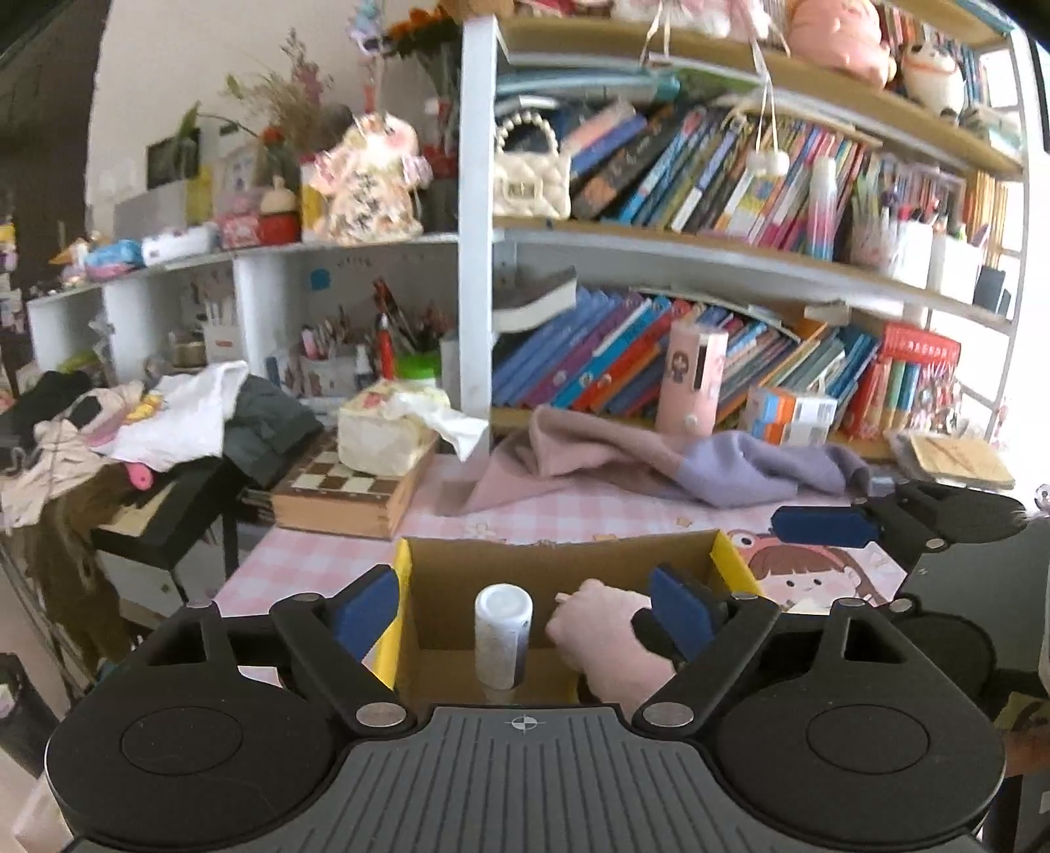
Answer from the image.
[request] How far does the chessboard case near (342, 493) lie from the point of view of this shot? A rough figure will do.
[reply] It's about 50cm away.
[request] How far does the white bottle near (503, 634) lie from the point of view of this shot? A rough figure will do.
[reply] It's about 27cm away.
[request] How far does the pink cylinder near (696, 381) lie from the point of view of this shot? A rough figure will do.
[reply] It's about 61cm away.
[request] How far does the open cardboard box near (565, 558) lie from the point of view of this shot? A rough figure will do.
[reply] It's about 34cm away.
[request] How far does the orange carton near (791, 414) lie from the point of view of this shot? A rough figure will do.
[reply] It's about 65cm away.
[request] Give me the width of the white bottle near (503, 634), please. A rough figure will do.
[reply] Roughly 3cm.
